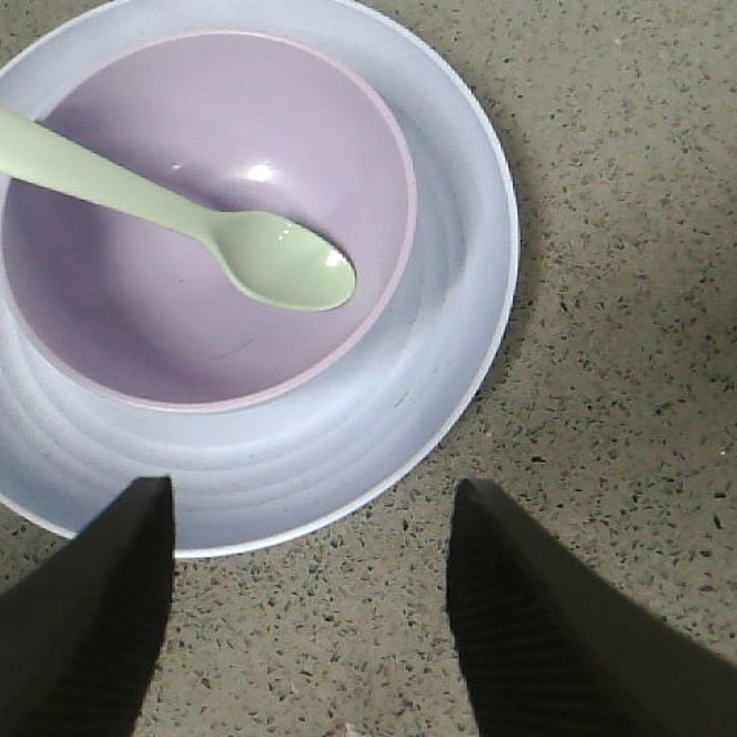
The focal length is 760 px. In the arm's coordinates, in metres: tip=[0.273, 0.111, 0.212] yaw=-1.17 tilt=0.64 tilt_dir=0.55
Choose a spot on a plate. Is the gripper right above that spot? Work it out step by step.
Plate: pixel (267, 472)
Where the gripper would land: (355, 542)
Gap right in the image ≈ -0.028 m
Gap up in the image ≈ 0.022 m
Image right, in the arm's axes = (cos(yaw), sin(yaw)) = (cos(-1.17), sin(-1.17)) = (0.390, -0.921)
Image up, in the arm's axes = (-sin(yaw), cos(yaw)) = (0.921, 0.390)
Move = gap right · image right + gap up · image up = -0.028 · (0.390, -0.921) + 0.022 · (0.921, 0.390) = (0.009, 0.034) m
Goal = tip + move = (0.273, 0.111) + (0.009, 0.034) = (0.282, 0.145) m
Length of the move = √(0.009² + 0.034²) = 0.035 m
Lined up (within 0.02 m)? 0.035 ≥ 0.02, so no
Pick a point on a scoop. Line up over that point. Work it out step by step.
Scoop: pixel (281, 264)
Where the gripper would land: (355, 542)
Gap right in the image ≈ -0.026 m
Gap up in the image ≈ 0.096 m
Image right, in the arm's axes = (cos(yaw), sin(yaw)) = (cos(-1.17), sin(-1.17)) = (0.390, -0.921)
Image up, in the arm's axes = (-sin(yaw), cos(yaw)) = (0.921, 0.390)
Move = gap right · image right + gap up · image up = -0.026 · (0.390, -0.921) + 0.096 · (0.921, 0.390) = (0.078, 0.061) m
Goal = tip + move = (0.273, 0.111) + (0.078, 0.061) = (0.351, 0.172) m
Length of the move = √(0.078² + 0.061²) = 0.099 m
Lined up already (within 0.02 m)? 0.099 ≥ 0.02, so no
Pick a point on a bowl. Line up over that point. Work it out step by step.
Bowl: pixel (237, 118)
Where the gripper would land: (355, 542)
Gap right in the image ≈ -0.044 m
Gap up in the image ≈ 0.153 m
Image right, in the arm's axes = (cos(yaw), sin(yaw)) = (cos(-1.17), sin(-1.17)) = (0.390, -0.921)
Image up, in the arm's axes = (-sin(yaw), cos(yaw)) = (0.921, 0.390)
Move = gap right · image right + gap up · image up = -0.044 · (0.390, -0.921) + 0.153 · (0.921, 0.390) = (0.124, 0.100) m
Goal = tip + move = (0.273, 0.111) + (0.124, 0.100) = (0.397, 0.211) m
Length of the move = √(0.124² + 0.100²) = 0.159 m
Lined up already (within 0.02 m)? 0.159 ≥ 0.02, so no
